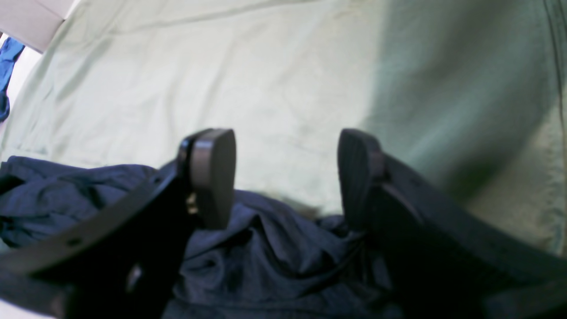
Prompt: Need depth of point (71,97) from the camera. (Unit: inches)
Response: Point (71,97) sits about 17.0 in away.

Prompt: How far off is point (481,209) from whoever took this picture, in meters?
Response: Close to 0.162 m.

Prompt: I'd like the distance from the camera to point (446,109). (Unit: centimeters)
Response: The camera is 18.8 cm from point (446,109).

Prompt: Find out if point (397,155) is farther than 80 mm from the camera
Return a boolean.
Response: true

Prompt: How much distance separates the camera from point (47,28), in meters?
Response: 0.664 m.

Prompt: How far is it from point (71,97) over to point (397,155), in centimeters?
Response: Roughly 54.0 cm.

